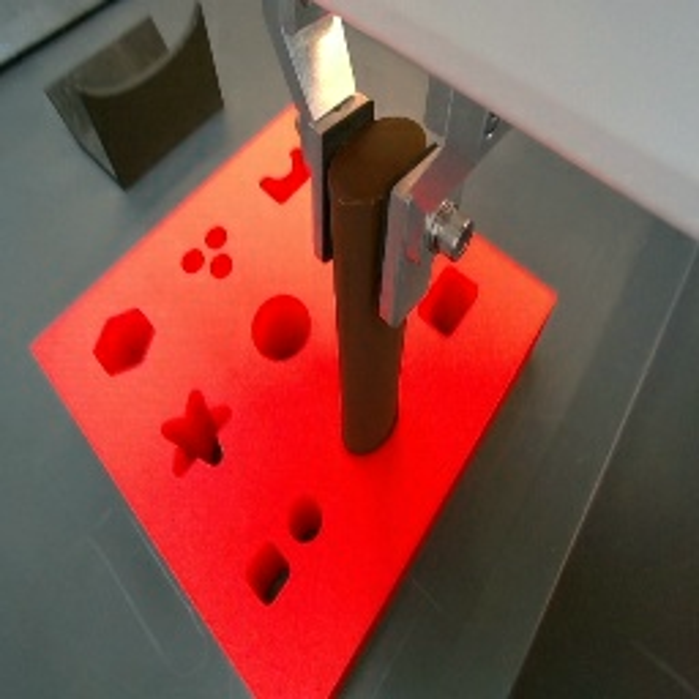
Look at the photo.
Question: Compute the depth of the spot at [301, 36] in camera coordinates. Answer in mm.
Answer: 115

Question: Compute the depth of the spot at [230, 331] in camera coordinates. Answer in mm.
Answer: 255

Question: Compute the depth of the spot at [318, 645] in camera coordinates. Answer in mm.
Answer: 186

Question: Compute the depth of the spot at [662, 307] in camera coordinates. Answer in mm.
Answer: 307

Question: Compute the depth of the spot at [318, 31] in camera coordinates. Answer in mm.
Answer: 116

